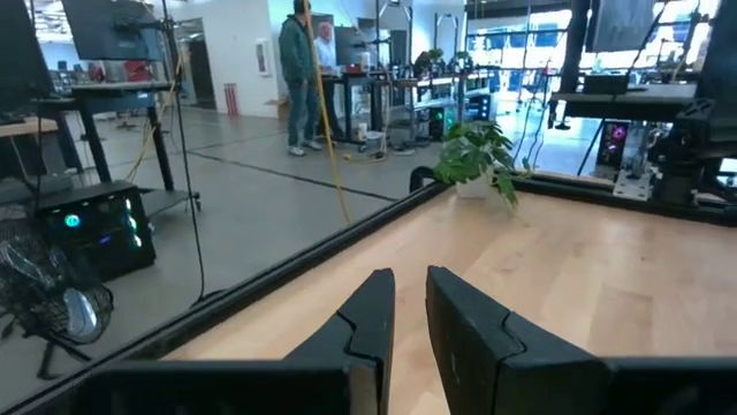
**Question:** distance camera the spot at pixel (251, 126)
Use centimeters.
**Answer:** Approximately 593.7 centimeters.

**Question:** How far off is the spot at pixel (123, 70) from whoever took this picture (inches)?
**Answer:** The spot at pixel (123, 70) sits about 96.0 inches away.

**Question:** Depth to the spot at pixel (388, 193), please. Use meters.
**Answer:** It's about 3.140 meters away.

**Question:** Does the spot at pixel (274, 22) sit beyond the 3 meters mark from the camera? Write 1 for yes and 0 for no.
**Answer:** 1

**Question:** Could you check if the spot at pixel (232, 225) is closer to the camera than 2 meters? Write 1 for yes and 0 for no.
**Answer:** 0

